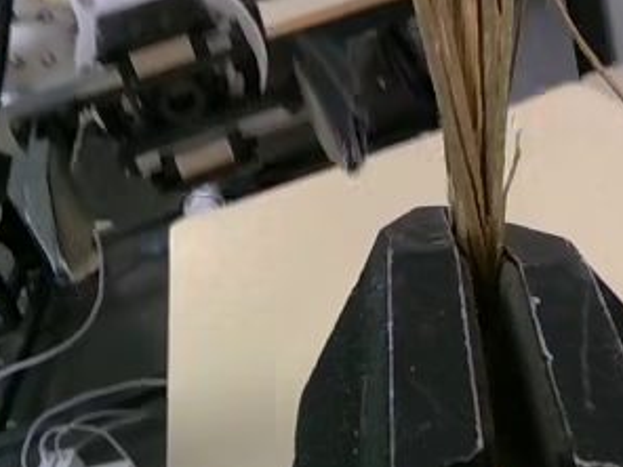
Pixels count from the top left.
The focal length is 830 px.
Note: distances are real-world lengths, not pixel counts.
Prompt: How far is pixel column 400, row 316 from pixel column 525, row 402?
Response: 0.012 m

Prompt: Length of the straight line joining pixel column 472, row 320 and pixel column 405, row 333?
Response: 0.006 m

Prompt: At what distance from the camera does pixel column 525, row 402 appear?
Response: 0.067 m

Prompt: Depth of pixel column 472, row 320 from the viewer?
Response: 0.070 m

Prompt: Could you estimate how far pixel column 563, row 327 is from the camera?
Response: 0.069 m

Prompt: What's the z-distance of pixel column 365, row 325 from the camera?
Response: 0.072 m

